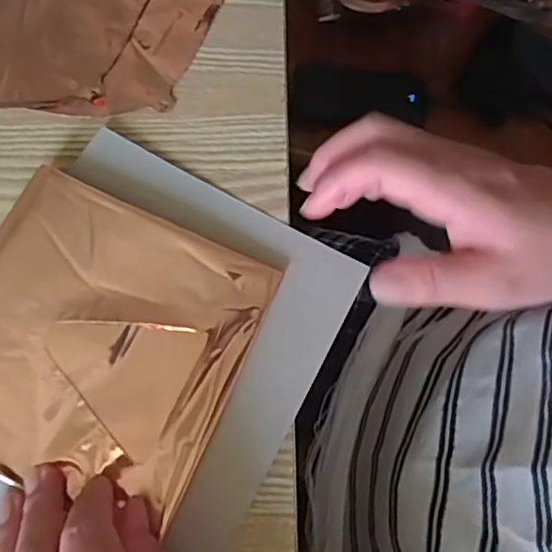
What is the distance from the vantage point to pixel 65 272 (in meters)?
0.296

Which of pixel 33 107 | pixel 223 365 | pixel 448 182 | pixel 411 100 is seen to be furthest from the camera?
pixel 411 100

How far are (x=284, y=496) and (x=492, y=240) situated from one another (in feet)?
0.478

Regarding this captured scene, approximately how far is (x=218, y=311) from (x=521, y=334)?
15.6cm

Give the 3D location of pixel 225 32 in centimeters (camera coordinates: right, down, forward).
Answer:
(-3.1, -14.9, 36.2)

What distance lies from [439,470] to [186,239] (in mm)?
179

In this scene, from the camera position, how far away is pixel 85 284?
0.972ft

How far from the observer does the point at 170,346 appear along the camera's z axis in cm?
29.4

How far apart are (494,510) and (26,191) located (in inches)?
10.65

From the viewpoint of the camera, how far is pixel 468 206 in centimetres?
26.7

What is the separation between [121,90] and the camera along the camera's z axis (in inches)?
13.48

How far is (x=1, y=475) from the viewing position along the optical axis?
0.277m

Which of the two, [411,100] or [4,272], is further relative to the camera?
[411,100]

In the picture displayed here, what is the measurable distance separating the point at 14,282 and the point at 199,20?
0.632 feet

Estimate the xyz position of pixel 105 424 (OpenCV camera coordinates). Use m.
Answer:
(-0.078, 0.067, 0.285)

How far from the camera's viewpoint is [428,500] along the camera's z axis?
33.3cm

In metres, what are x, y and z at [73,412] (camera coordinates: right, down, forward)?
(-0.094, 0.062, 0.286)

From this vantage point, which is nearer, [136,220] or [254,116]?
[136,220]

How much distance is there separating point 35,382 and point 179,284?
0.264ft

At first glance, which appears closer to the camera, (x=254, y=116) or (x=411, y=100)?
(x=254, y=116)

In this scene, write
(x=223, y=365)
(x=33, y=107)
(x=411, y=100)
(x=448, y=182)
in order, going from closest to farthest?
1. (x=448, y=182)
2. (x=223, y=365)
3. (x=33, y=107)
4. (x=411, y=100)

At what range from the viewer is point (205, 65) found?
0.355 metres

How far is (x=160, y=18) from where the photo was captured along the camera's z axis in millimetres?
363
